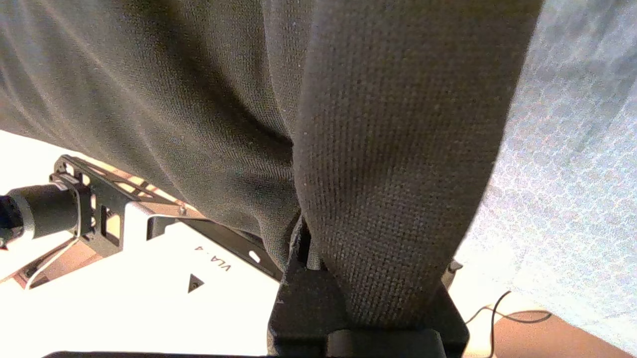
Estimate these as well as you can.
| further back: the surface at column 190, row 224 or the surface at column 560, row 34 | the surface at column 190, row 224 |
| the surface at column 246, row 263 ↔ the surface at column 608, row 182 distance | 37.8 centimetres |
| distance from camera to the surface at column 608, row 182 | 13.5 centimetres |
